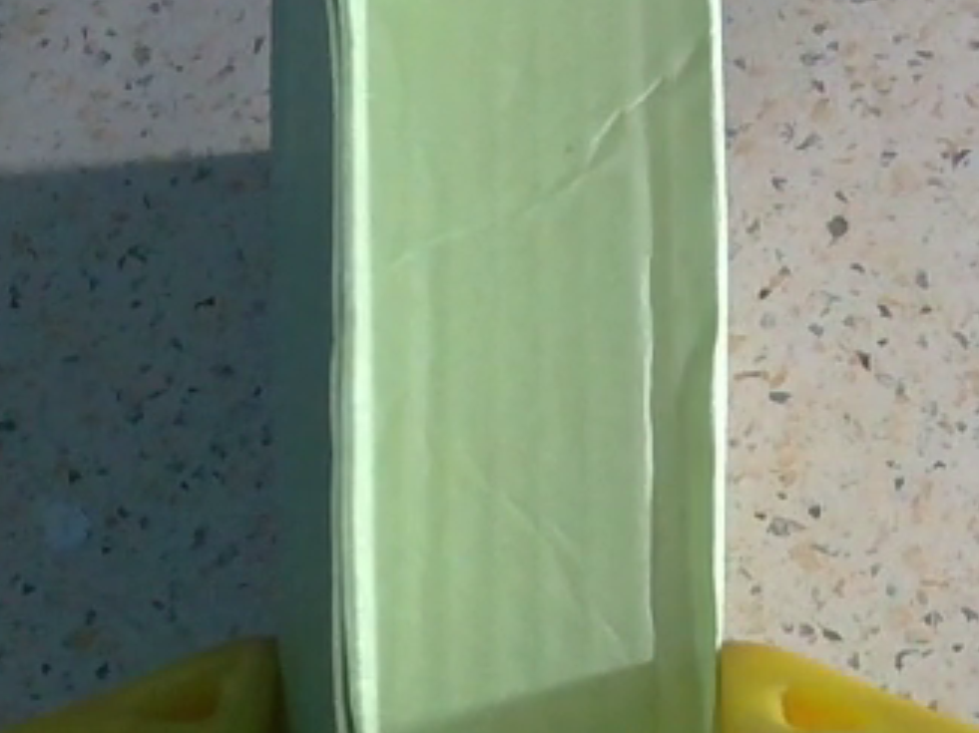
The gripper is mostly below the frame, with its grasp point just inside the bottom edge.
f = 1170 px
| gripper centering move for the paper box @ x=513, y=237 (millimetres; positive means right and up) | [1, 39] |
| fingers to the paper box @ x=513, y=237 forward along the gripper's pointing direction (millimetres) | 6 |
